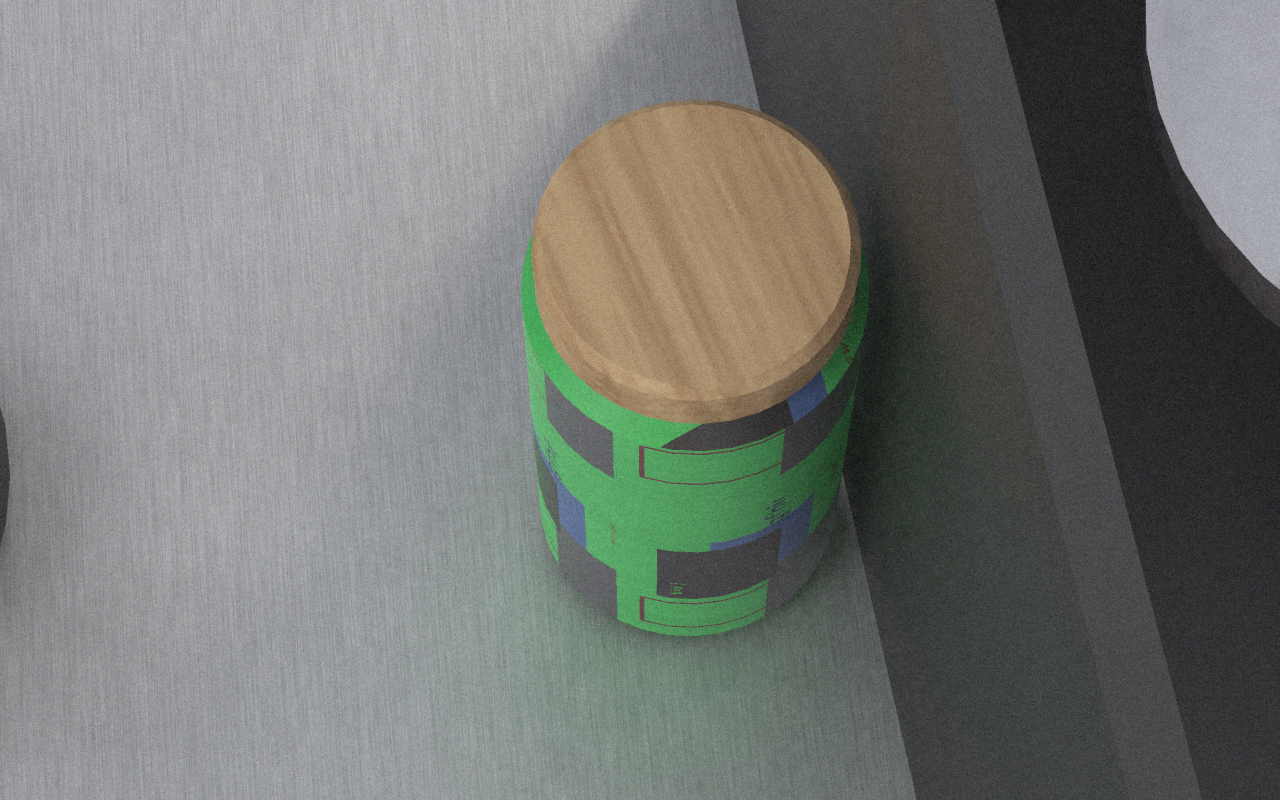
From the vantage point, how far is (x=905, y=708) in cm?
67.2

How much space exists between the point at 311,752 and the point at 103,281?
0.118 meters

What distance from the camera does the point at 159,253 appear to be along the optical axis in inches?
28.58

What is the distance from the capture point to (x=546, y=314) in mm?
577

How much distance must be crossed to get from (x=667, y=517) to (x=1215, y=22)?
15.5cm

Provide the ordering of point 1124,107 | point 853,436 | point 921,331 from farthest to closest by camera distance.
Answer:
point 1124,107 > point 853,436 > point 921,331

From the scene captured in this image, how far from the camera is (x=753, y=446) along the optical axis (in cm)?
58.7

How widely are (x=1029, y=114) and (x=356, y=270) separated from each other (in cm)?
15.4

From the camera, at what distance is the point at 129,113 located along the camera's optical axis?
738 millimetres

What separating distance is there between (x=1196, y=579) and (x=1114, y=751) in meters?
0.241

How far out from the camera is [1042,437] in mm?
474

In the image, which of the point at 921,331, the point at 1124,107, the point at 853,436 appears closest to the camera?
the point at 921,331

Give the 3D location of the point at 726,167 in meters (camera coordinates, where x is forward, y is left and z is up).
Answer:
(0.583, -0.015, 0.041)

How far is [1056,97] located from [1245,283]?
13.2cm

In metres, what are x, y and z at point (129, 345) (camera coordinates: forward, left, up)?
(0.718, 0.111, 0.012)

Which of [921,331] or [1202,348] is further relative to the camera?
[1202,348]

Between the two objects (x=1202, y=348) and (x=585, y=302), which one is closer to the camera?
(x=585, y=302)

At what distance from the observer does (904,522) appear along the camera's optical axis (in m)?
0.626

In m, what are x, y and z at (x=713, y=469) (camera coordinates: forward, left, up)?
(0.594, -0.013, -0.013)

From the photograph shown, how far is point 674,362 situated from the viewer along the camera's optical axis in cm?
56.9

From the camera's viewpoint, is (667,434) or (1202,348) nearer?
(667,434)

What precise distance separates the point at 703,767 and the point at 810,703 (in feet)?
0.087

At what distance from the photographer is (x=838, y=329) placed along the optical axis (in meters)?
0.575
